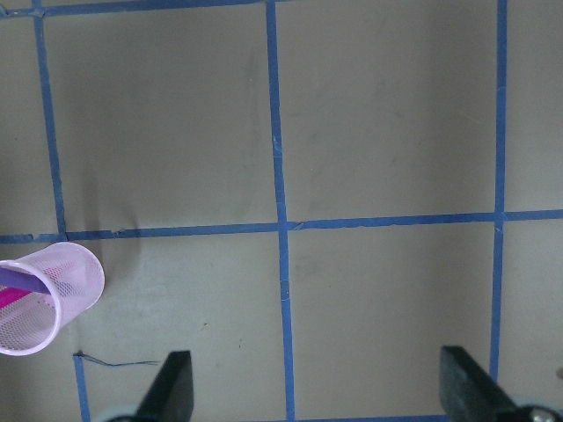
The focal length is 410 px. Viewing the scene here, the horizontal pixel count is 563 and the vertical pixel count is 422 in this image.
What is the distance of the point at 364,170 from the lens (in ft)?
1.462

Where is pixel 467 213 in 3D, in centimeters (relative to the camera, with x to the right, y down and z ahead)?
(20.1, 0.6, 45.1)

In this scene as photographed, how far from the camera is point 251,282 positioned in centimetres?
46.5

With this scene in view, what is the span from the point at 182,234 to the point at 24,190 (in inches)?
7.21

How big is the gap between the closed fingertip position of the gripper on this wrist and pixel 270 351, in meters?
0.337

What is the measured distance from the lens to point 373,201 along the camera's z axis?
17.74 inches

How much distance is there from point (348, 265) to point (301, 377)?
0.482 ft

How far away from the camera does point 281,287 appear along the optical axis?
46.6cm

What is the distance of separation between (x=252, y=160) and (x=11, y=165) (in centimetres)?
26.8

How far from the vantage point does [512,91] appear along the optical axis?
1.416ft

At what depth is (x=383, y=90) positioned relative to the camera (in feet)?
1.421

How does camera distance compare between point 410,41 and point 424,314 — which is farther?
point 424,314

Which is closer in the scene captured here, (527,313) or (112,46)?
(112,46)

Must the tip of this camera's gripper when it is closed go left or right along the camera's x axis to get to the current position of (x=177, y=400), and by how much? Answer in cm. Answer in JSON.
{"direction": "left", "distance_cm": 4.5}

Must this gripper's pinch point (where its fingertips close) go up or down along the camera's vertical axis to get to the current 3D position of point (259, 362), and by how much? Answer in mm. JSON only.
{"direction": "down", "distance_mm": 122}

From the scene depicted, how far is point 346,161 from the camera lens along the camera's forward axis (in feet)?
1.458

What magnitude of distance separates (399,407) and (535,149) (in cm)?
33.4

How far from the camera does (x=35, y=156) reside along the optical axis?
44.7cm

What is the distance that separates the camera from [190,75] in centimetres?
43.3

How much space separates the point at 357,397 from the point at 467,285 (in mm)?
186

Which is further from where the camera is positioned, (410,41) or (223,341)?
(223,341)

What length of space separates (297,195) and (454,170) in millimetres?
173

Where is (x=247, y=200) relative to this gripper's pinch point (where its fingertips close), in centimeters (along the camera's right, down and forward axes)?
(-5.4, -6.8, 29.2)

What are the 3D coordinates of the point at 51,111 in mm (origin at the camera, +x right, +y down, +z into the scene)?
(-255, -105, 440)

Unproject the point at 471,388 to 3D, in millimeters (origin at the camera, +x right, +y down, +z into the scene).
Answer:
(55, 54, 122)
